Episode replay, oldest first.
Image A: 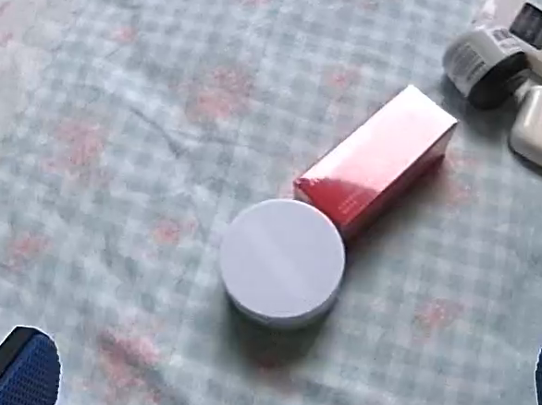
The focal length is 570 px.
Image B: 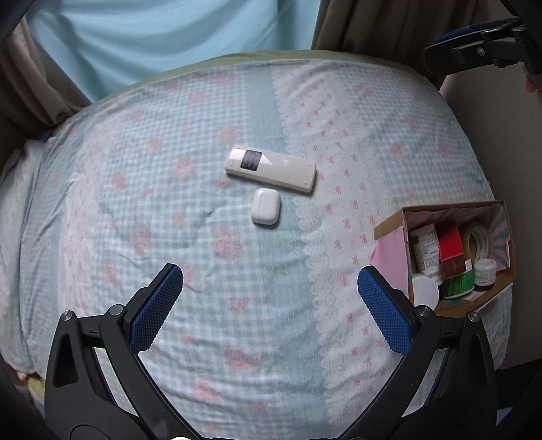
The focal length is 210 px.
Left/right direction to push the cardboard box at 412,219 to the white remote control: left.
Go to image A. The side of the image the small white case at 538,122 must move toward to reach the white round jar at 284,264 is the left.
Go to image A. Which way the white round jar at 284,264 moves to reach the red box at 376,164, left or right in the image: right.
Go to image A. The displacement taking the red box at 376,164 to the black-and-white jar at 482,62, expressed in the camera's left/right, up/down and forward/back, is 3.0 inches right, 2.7 inches up and 1.3 inches forward.
